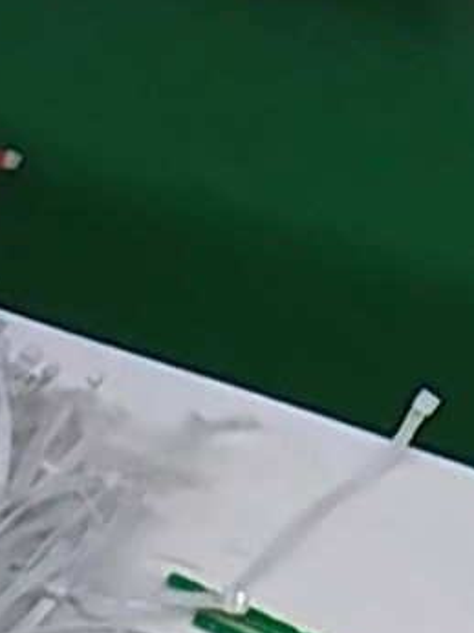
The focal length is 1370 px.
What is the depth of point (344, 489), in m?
0.422
